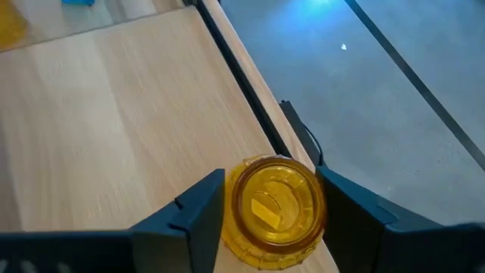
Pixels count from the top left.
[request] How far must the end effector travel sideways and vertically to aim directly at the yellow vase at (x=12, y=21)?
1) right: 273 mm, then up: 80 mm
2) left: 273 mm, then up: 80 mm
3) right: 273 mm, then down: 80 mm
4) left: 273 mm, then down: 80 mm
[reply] 2
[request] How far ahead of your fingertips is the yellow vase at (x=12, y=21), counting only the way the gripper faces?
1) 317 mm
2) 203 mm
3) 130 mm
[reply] 2
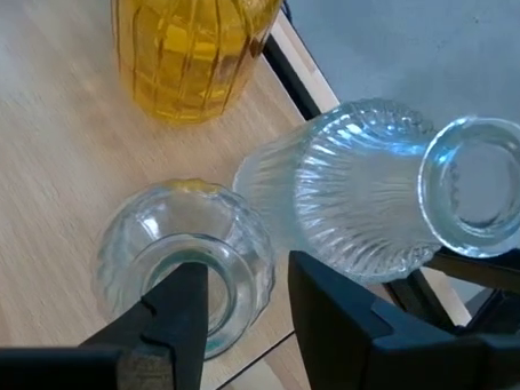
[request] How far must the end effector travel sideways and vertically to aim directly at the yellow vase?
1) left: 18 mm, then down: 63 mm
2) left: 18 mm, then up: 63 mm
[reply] 2
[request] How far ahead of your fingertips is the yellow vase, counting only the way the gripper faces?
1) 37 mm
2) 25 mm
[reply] 2
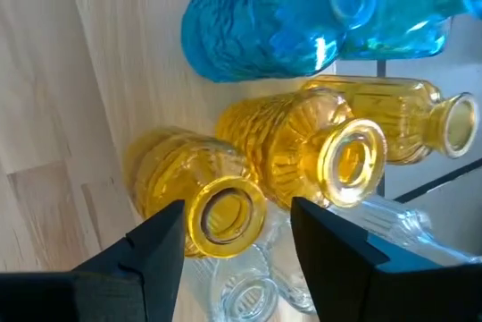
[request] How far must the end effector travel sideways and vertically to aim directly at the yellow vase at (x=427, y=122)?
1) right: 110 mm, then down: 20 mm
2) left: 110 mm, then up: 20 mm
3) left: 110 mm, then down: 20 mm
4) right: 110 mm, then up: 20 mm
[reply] 4
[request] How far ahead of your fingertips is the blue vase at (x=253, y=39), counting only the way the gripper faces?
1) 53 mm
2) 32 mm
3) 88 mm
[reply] 1
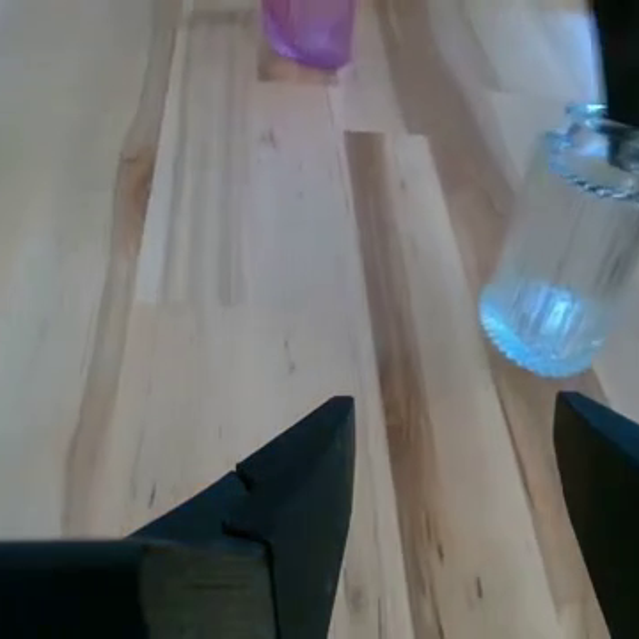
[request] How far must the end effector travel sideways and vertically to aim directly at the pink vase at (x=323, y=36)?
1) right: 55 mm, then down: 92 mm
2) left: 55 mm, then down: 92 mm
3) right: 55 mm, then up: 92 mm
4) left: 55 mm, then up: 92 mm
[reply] 4
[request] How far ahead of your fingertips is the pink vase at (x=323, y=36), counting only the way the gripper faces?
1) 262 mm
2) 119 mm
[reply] 1
